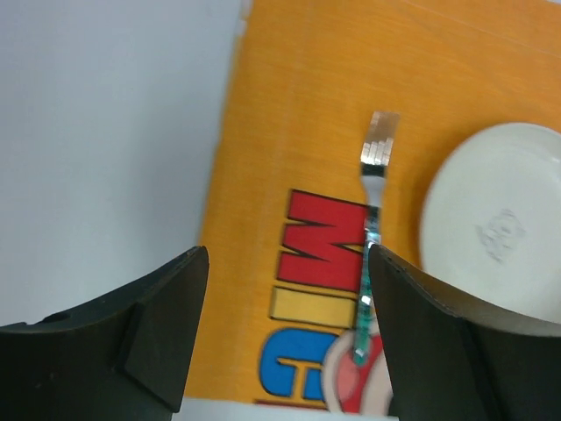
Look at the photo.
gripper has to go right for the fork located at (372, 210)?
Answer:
Yes.
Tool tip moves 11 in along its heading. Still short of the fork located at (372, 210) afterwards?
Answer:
No.
